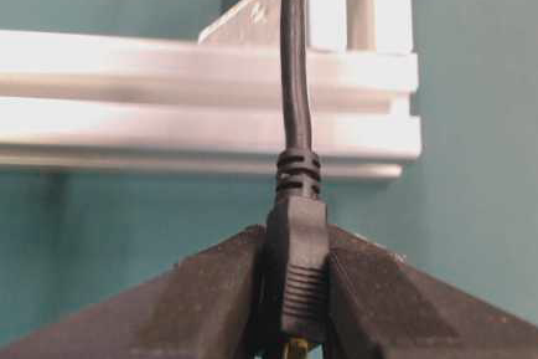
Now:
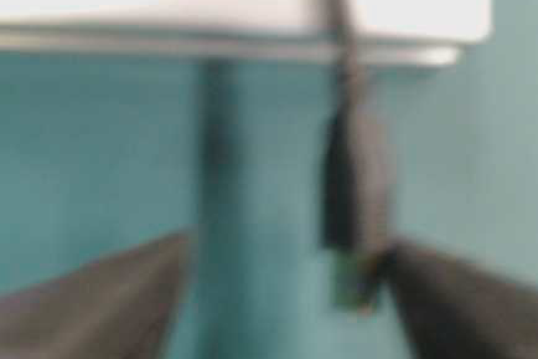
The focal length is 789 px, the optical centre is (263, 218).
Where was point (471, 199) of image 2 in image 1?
hidden
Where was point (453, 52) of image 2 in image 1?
[399, 167]
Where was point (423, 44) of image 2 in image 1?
[373, 160]
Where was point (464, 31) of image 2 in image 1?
[404, 149]
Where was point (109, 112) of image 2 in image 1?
[122, 217]
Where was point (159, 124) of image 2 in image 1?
[162, 227]
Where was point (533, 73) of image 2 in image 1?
[466, 185]
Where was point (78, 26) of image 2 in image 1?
[102, 147]
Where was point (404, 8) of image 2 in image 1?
[357, 132]
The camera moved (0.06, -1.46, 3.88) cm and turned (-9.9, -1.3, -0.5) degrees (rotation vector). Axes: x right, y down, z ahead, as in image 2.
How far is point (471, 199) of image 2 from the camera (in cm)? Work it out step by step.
Same point in image 1: hidden, so can't triangulate
Depth ≈ 19.1 cm
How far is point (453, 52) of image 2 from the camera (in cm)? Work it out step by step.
Same point in image 1: (399, 167)
Lens distortion: small
Without the rotation = (399, 167) rotated by (9.9, 1.3, 0.5) degrees = (422, 28)
Disparity in x = 422 − 453 = -31 px
Pixels from centre = 422 − 263 = 159 px
Depth = (focal length × move right − pixels from centre × move ahead) / disparity = (789 × 0.06 − 159 × 3.88) / (-31) = (47.34 − 616.92) / (-31) = -569.58 / (-31) = 18.4 cm
